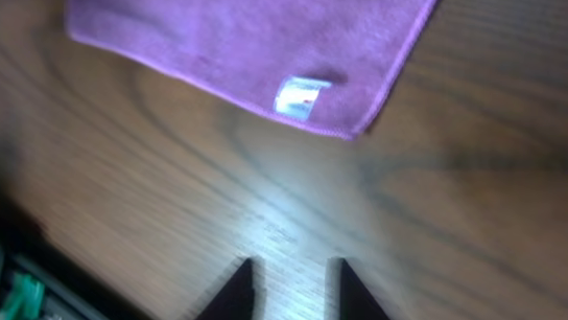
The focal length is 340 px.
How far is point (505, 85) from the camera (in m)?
0.163
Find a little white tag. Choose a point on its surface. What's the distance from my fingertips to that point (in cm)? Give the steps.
Where the fingertips would meet: pixel (293, 285), depth: about 9.5 cm
Little white tag: pixel (300, 95), depth: about 19.2 cm
Ahead = object depth - fingertip depth = 19.2 - 9.5 = 9.7 cm
Right of the fingertips: about 0.3 cm
Down from the fingertips: about -7.2 cm
Total distance = sqrt(ahead^2 + right^2 + down^2) = sqrt(9.7^2 + 0.3^2 + (-7.2)^2) = 12.1 cm
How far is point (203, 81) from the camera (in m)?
0.218
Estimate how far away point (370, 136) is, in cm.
18.8
